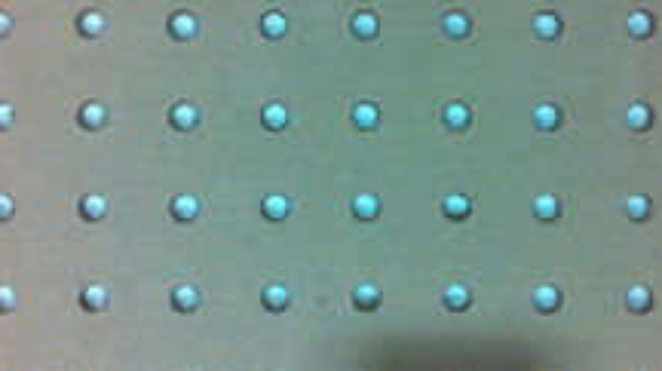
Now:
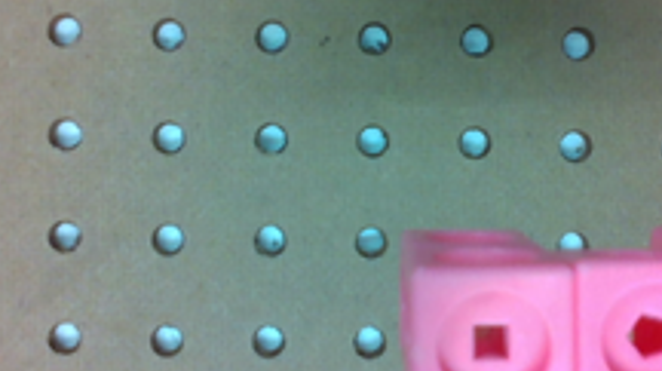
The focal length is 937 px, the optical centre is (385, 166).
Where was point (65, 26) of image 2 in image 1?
[94, 293]
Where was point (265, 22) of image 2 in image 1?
[269, 284]
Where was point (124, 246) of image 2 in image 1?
out of view
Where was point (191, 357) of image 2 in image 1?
out of view
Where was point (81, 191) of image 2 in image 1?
out of view
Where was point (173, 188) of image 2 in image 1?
out of view
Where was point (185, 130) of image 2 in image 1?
out of view
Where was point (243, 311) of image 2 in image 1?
out of view
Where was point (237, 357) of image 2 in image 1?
out of view
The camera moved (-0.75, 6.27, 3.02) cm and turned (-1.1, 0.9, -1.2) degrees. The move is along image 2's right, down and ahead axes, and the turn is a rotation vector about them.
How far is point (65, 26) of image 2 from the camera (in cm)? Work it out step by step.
Same point in image 1: (94, 293)
Lens distortion: small
Corrected for the turn = (94, 293) rotated by (1.1, -0.9, 1.2) degrees = (76, 269)
Disparity in y = 269 - 26 = 243 px
Pixels from centre = 269 - 166 = 103 px
Depth = (focal length * move down - pixels from centre * move ahead) / disparity = (937 * 6.27 - 103 * 3.02) / 243 = (5874.99 - 311.06) / 243 = 5563.93 / 243 = 22.9 cm
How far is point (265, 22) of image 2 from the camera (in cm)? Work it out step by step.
Same point in image 1: (269, 284)
Lens distortion: small
Corrected for the turn = (269, 284) rotated by (1.1, -0.9, 1.2) degrees = (252, 263)
Disparity in y = 263 - 22 = 241 px
Pixels from centre = 263 - 166 = 97 px
Depth = (focal length * move down - pixels from centre * move ahead) / disparity = (937 * 6.27 - 97 * 3.02) / 241 = (5874.99 - 292.94) / 241 = 5582.05 / 241 = 23.2 cm
